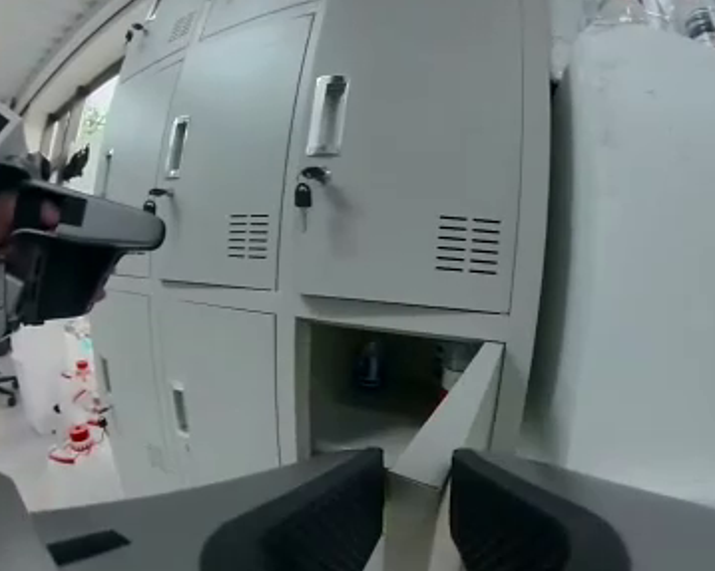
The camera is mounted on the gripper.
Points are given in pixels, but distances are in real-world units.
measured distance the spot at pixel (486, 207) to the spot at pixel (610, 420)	0.26 m.
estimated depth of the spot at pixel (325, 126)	0.34 m.
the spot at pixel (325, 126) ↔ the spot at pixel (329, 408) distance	0.50 m.
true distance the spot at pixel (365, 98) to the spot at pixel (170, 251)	0.38 m.
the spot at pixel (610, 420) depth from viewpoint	0.21 m.
